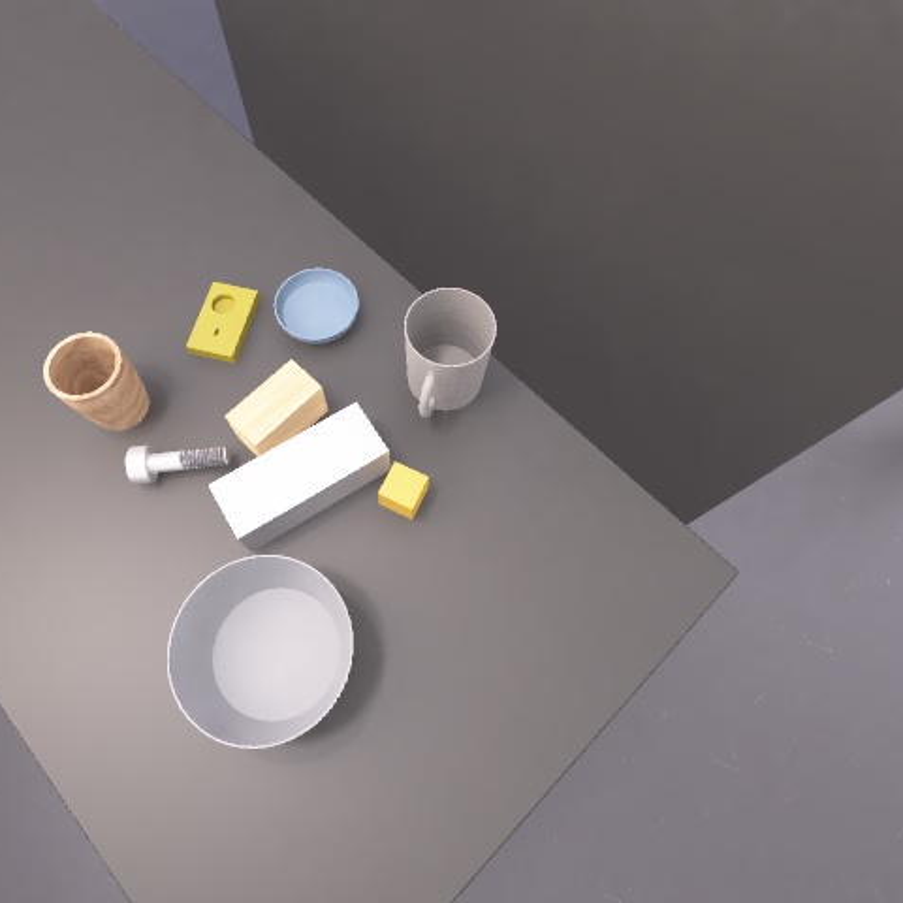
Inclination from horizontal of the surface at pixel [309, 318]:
0 degrees
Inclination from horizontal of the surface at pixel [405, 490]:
0 degrees
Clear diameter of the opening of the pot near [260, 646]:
14.9cm
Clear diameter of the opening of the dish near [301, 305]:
8.9cm
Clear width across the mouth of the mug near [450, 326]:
8.4cm
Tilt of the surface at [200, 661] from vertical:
21 degrees
